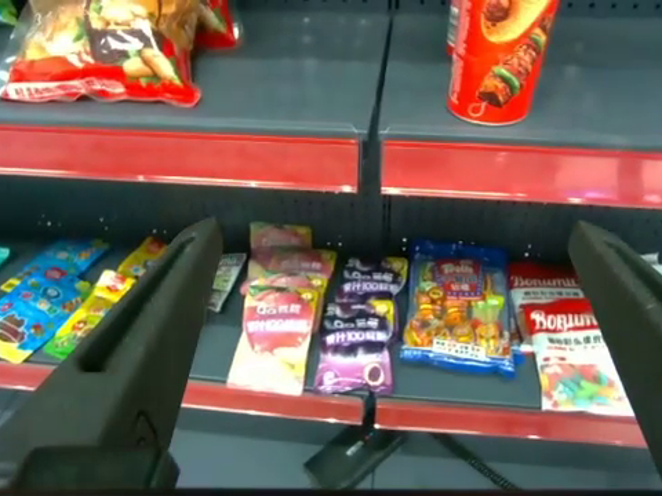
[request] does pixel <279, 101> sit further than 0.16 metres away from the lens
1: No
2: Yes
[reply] 2: Yes
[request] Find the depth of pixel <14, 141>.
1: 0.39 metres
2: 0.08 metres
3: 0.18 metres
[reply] 1: 0.39 metres
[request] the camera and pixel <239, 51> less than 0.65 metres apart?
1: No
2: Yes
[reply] 2: Yes
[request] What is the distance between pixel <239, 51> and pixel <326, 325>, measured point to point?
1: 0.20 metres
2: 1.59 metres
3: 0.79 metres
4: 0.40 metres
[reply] 4: 0.40 metres
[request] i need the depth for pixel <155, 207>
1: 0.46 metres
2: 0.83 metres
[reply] 2: 0.83 metres
